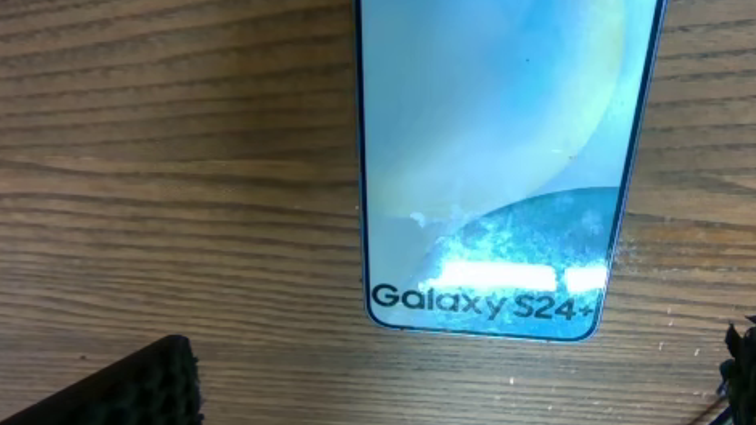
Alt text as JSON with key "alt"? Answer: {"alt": "A phone with a pale blue face marked Galaxy S24+ lying on a brown wooden surface"}
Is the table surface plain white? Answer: No, it's brown wood grain.
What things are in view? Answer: A phone, a wooden surface, and dark gripper parts at the lower corners.
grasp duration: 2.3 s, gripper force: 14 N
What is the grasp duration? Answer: 2.3 s
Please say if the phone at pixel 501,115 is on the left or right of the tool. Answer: right
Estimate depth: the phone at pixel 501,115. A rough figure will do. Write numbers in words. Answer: one hundred thirty-nine millimetres
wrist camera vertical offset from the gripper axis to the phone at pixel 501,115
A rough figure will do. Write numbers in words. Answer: up by twenty-six millimetres
